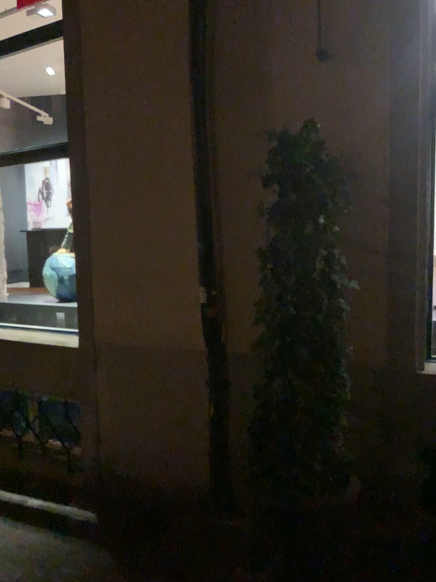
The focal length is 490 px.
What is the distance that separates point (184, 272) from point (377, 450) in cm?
148

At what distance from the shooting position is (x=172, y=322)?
3.06 meters

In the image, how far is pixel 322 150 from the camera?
8.20 ft

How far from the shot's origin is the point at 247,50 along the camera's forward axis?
2.70 metres

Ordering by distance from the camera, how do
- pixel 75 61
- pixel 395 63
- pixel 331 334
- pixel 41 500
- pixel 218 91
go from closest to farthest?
pixel 331 334
pixel 395 63
pixel 218 91
pixel 75 61
pixel 41 500

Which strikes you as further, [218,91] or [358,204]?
[218,91]

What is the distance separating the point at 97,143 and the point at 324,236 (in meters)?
1.71

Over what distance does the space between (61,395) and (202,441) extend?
1.17 metres

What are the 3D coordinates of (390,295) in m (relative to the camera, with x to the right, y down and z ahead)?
(0.91, 0.06, 2.56)

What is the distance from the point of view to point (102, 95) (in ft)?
10.2

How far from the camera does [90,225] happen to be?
10.6ft

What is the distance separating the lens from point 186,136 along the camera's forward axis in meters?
2.89

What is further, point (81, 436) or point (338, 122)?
point (81, 436)

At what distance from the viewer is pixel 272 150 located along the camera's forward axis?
228 centimetres

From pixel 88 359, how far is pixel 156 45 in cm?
205

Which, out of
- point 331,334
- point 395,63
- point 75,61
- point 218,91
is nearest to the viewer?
point 331,334

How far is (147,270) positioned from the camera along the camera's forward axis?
121 inches

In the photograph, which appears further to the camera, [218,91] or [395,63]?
[218,91]

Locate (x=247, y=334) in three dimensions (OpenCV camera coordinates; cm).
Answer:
(18, 29, 286)

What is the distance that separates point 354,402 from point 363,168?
1247 millimetres

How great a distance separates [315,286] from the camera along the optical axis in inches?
86.7

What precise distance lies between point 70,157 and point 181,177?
0.86 metres

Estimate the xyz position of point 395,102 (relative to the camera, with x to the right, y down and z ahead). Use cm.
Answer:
(89, -91, 243)
